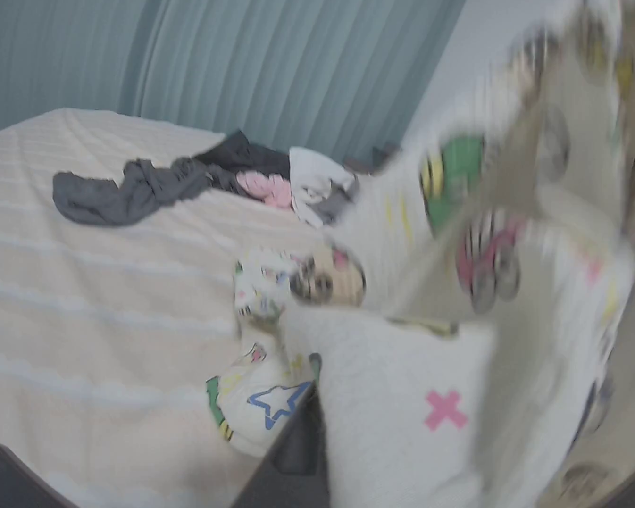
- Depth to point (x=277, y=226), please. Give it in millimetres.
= 457
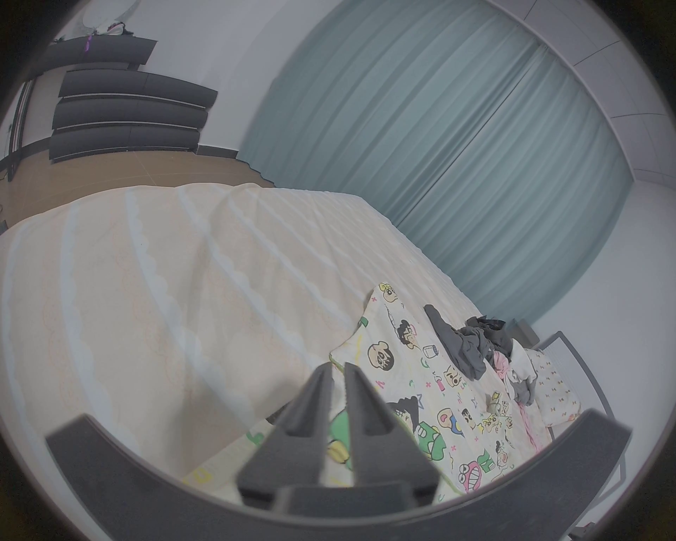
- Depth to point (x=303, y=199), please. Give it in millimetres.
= 477
